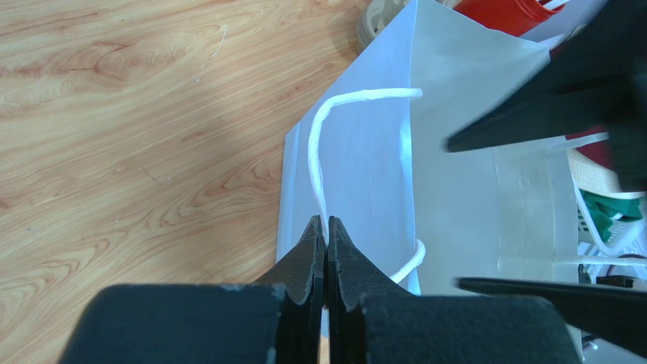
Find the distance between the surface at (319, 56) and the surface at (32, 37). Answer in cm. It comes to 32.0 cm.
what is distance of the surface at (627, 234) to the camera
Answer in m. Looks like 0.529 m.
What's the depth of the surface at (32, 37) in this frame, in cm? 32.9 cm.
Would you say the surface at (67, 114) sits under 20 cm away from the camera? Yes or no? No
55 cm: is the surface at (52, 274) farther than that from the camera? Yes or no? No
